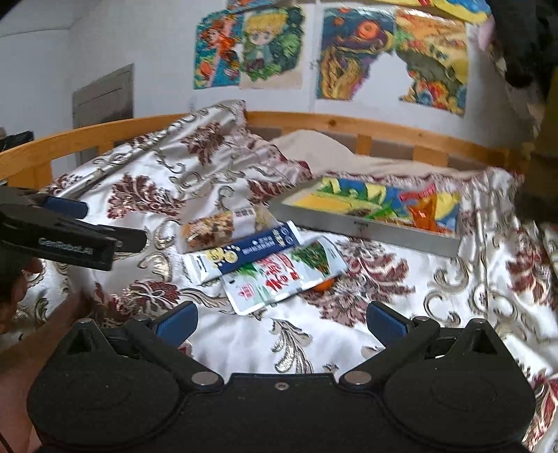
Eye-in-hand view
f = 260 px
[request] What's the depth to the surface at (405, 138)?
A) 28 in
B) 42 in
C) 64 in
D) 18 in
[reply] A
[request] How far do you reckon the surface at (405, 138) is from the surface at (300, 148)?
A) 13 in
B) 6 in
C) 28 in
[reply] A
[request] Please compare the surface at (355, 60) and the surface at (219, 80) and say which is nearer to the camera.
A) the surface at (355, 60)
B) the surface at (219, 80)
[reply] A
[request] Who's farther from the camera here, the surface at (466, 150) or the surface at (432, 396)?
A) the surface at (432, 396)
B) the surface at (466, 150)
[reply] B
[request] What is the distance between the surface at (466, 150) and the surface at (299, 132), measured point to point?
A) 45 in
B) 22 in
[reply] B
